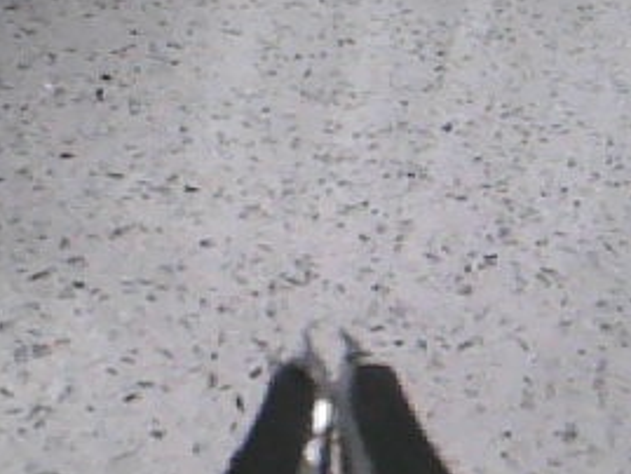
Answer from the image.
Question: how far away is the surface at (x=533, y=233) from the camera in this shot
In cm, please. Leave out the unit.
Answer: 22.2

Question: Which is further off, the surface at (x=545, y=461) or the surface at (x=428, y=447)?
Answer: surface at (x=545, y=461)

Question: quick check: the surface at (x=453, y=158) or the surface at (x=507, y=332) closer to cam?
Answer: surface at (x=507, y=332)

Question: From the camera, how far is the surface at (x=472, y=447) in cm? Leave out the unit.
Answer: 18.1

